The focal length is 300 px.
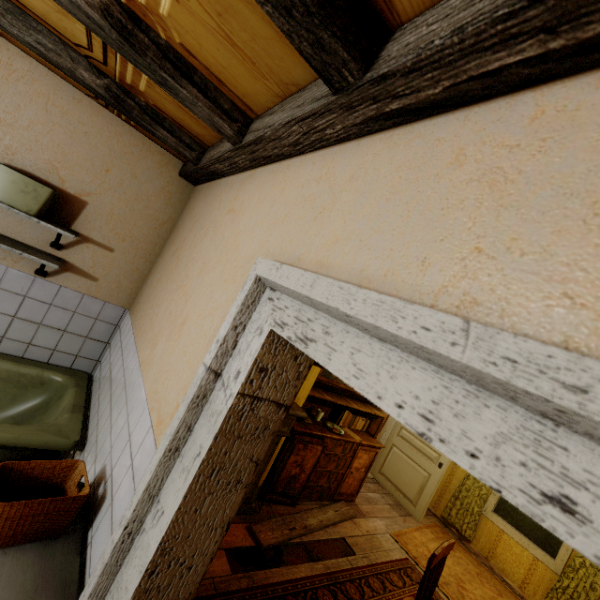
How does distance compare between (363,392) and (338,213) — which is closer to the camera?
(363,392)

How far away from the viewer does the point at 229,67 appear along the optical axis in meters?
1.18

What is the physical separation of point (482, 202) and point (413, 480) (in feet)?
19.2

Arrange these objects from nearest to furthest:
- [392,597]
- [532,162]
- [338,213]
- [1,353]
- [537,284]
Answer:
[537,284] → [532,162] → [338,213] → [1,353] → [392,597]

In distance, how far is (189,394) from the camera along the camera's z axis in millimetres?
1026

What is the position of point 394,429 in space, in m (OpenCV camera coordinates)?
(1.81, 2.49, 5.75)

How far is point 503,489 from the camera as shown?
0.38m

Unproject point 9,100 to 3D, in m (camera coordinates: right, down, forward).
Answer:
(-2.06, -1.41, 2.13)

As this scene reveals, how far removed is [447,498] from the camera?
17.8 ft

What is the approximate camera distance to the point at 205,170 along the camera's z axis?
2.20 m

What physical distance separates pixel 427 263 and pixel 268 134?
982 millimetres

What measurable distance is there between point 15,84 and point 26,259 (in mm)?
1236

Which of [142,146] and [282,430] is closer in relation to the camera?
[142,146]

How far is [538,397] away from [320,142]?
3.49 feet

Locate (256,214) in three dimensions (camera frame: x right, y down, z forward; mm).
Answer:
(-203, -400, 1400)

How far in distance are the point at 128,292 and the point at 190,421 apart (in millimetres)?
2236

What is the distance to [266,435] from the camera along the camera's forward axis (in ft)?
3.32

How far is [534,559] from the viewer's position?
4.36 m

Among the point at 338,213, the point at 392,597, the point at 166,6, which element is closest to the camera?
the point at 338,213

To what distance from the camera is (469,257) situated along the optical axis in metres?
0.54

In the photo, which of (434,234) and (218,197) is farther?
(218,197)

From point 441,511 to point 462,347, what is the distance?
6.65m

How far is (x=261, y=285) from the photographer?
1026 mm
